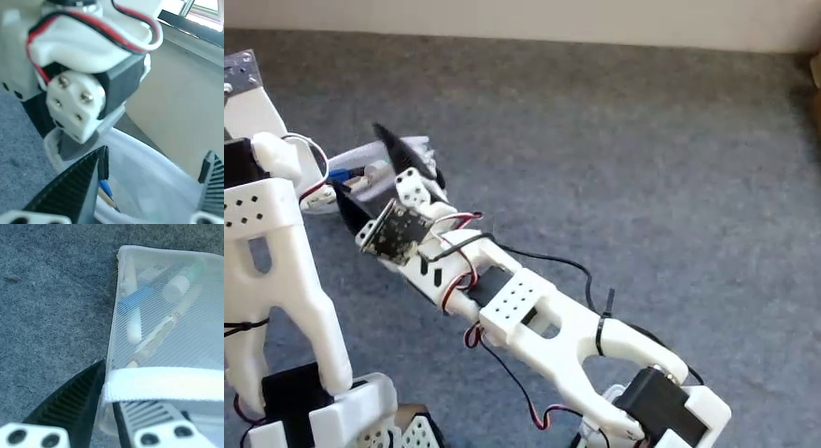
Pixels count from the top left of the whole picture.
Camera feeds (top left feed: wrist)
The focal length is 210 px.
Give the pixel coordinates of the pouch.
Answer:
[152,187]

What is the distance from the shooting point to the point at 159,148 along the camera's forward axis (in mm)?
524

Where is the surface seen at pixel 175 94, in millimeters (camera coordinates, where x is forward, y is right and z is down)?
(485, 148, -42)

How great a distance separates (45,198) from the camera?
0.084 meters

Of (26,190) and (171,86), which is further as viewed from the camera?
(171,86)

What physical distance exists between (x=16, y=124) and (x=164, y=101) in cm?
32.7

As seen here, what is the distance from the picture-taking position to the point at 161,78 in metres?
0.516

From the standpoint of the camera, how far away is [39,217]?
0.073 metres

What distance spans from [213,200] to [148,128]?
47.7 cm

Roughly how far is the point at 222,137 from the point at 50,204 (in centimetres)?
39.9

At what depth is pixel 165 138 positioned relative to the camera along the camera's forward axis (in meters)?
0.510

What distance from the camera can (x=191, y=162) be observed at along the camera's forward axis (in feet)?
1.499

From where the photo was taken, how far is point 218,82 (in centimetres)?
40.3

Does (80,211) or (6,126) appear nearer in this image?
(80,211)

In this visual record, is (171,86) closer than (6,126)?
No

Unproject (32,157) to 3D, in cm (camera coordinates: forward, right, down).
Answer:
(33.9, -12.4, 7.1)

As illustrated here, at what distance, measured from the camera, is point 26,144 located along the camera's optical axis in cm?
35.8

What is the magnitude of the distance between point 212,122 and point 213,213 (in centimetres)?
38.0
